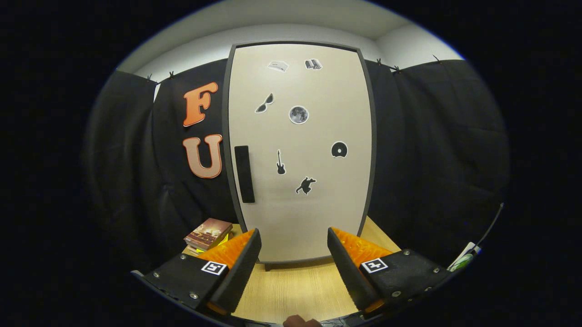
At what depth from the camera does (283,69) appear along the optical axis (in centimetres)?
22.4

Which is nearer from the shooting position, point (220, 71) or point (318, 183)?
point (318, 183)

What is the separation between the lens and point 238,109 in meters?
0.237

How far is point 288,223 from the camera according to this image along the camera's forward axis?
302 mm

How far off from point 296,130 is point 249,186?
0.146m

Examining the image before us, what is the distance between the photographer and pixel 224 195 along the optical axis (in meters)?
0.725

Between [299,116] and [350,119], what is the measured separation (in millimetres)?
101

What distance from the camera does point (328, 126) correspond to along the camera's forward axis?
26.1 centimetres

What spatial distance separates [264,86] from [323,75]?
11.8cm

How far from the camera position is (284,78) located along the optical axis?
0.229 meters

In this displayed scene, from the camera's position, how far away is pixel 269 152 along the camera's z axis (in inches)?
10.31

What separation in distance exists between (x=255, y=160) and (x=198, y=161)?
0.599 metres

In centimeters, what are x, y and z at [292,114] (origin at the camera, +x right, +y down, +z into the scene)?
(-0.5, -11.3, 24.9)

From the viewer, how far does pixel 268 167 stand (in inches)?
10.55

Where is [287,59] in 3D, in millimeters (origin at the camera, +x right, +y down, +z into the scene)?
(-15, -252, 217)

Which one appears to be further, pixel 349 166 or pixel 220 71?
pixel 220 71

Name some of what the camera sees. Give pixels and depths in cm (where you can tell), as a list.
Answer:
- dark vertical handle [244, 173]: 26.5 cm
- shoe cabinet [299, 150]: 26.6 cm
- wooden bench [296, 290]

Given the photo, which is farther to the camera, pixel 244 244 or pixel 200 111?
pixel 200 111
